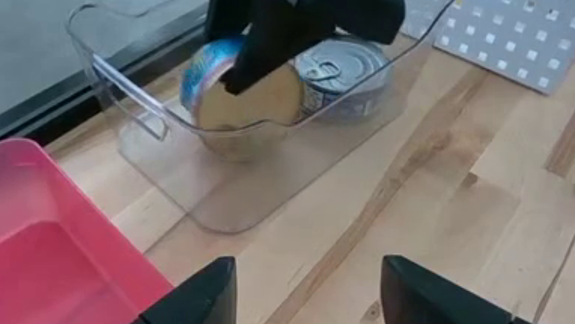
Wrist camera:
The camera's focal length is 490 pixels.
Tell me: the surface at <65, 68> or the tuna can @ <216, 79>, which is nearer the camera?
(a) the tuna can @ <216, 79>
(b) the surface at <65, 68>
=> (a) the tuna can @ <216, 79>
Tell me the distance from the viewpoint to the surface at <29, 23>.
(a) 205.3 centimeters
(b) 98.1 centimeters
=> (a) 205.3 centimeters
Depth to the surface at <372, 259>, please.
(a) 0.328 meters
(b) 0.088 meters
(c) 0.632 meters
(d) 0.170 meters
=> (a) 0.328 meters
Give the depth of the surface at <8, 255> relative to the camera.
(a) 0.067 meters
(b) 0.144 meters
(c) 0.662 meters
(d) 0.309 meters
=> (d) 0.309 meters
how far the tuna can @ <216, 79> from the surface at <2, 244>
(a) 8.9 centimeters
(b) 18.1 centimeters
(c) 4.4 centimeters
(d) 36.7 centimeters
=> (b) 18.1 centimeters
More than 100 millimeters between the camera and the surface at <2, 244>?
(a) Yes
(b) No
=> (a) Yes
